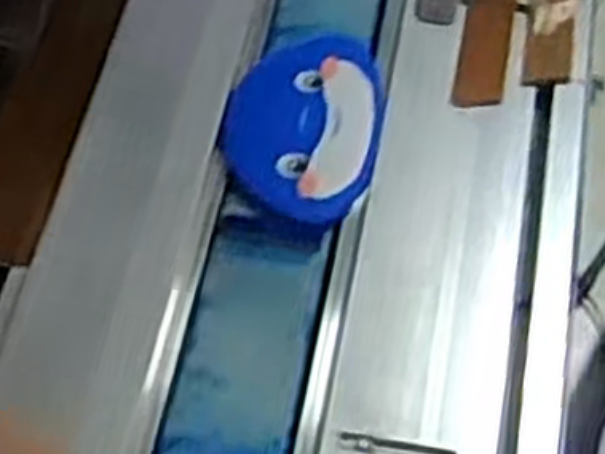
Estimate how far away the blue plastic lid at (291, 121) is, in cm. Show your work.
Edges: (313, 36), (313, 230)
Actual size: about 8.8 cm
Size in the image = 230 - 36 = 194 px
Focal length: about 1150 px
Distance = focal length * actual size / size in the image = 1150 * 8.8 / 194 = 52.2 cm
